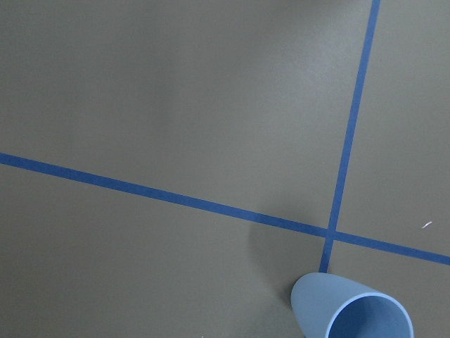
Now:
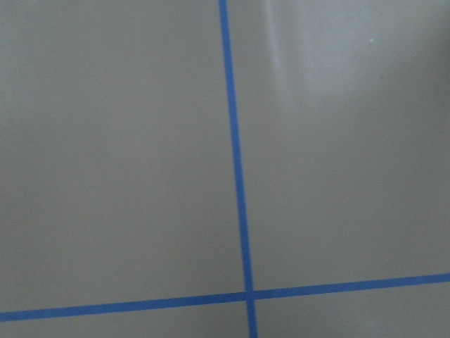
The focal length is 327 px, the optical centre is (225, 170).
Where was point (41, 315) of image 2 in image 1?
out of view
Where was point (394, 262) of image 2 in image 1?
[141, 166]
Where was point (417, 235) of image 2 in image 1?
[180, 146]
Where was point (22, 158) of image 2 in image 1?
out of view
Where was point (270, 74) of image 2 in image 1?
out of view
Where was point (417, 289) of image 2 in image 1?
[157, 206]
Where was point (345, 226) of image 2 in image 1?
[94, 105]
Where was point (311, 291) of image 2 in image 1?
[23, 166]
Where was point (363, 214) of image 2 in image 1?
[123, 100]
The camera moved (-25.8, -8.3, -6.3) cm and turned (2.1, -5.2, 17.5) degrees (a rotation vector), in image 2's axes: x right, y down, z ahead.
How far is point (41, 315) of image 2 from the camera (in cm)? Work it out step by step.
In image 1: out of view, so can't triangulate
Depth ≈ 36.7 cm
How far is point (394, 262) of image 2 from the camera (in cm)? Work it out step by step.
In image 1: (141, 166)
Lens distortion: small
Corrected for the turn = (141, 166) rotated by (-2.1, 5.2, -17.5) degrees = (176, 198)
Disparity in x = 176 − 394 = -218 px
Pixels from centre = 176 − 225 = -49 px
Depth = (focal length × move right − pixels from centre × move ahead) ÷ disparity = (327 × (-25.8) − (-49) × (-6.3)) ÷ (-218) = (-8436.6 − 308.7) ÷ (-218) = -8745.3 ÷ (-218) = 40.1 cm
